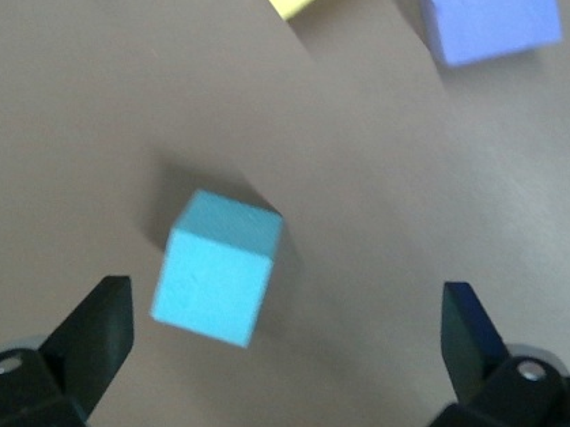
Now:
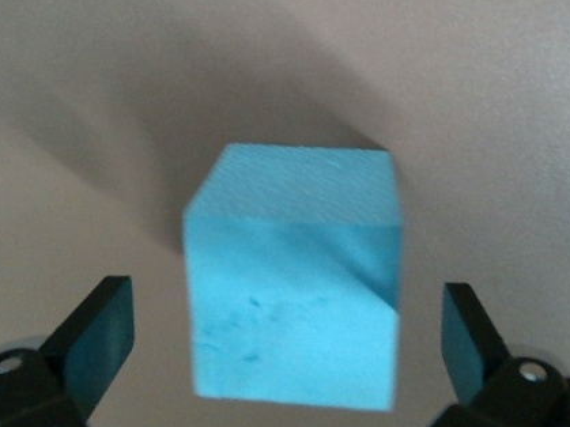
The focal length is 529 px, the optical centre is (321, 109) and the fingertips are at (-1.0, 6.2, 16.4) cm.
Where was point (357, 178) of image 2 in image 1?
[260, 229]
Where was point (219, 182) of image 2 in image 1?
[191, 214]
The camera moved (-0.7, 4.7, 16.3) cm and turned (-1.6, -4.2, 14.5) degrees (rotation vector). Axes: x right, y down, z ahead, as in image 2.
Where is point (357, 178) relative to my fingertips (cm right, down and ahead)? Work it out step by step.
In image 1: (260, 229)
Lens distortion: small
With the camera's turn undone = (260, 229) rotated by (1.6, 4.2, -14.5) degrees = (329, 220)
Shift in y = 220 - 178 = 42 px
Pixels from centre = 220 - 109 = 111 px
Depth = (focal length * move down - pixels from centre * move ahead) / shift = (529 * 4.7 - 111 * 16.3) / 42 = (2486.3 - 1809.3) / 42 = 677 / 42 = 16.1 cm
Right of the camera = (x - centre x) * depth / focal length = (357 - 321) * 16.1 / 529 = 1.1 cm
Down from the camera = (y - centre y) * depth / focal length = (178 - 109) * 16.1 / 529 = 2.1 cm
Offset = (right, down, depth) - fingertips = (1.1, 2.1, 16.1) - (-1.0, 6.2, 16.4) = (2.1, -4.1, -0.3) cm
Between the fingers? no
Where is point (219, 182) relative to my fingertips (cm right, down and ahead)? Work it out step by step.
In image 1: (191, 214)
Lens distortion: small
With the camera's turn undone = (191, 214) rotated by (1.6, 4.2, -14.5) degrees = (260, 221)
Shift in x = 260 - 219 = 41 px
Pixels from centre = 260 - 321 = -61 px
Depth = (focal length * move right - pixels from centre * move ahead) / shift = (529 * (-0.7) - (-61) * 16.3) / 41 = (-370.3 - (-994.3)) / 41 = 624 / 41 = 15.2 cm
Right of the camera = (x - centre x) * depth / focal length = (219 - 321) * 15.2 / 529 = -2.9 cm
Down from the camera = (y - centre y) * depth / focal length = (182 - 109) * 15.2 / 529 = 2.1 cm
Offset = (right, down, depth) - fingertips = (-2.9, 2.1, 15.2) - (-1.0, 6.2, 16.4) = (-1.9, -4.1, -1.2) cm
Between the fingers? no
